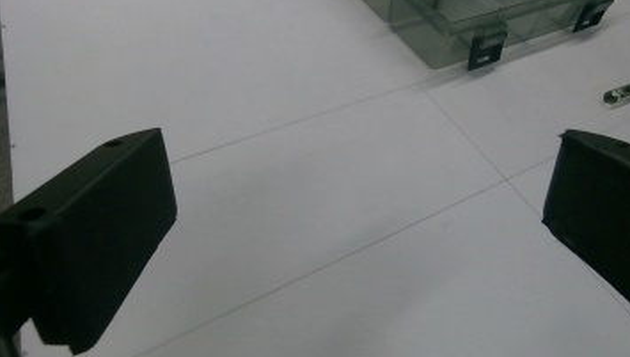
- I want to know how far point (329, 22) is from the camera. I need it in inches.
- About 12.2 inches.
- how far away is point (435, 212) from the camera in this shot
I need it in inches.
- About 8.3 inches.
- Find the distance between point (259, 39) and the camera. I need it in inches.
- About 11.5 inches.
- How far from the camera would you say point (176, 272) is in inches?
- About 7.3 inches.
